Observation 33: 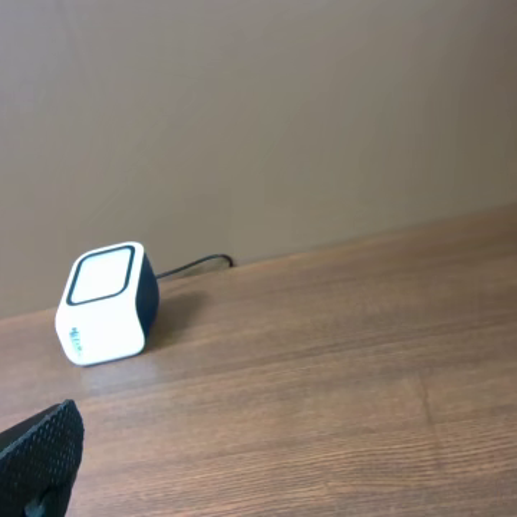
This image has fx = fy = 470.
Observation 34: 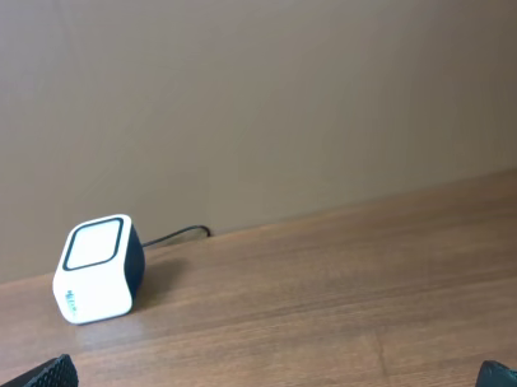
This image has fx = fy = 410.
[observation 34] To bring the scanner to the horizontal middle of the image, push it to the right.
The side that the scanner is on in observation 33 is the left.
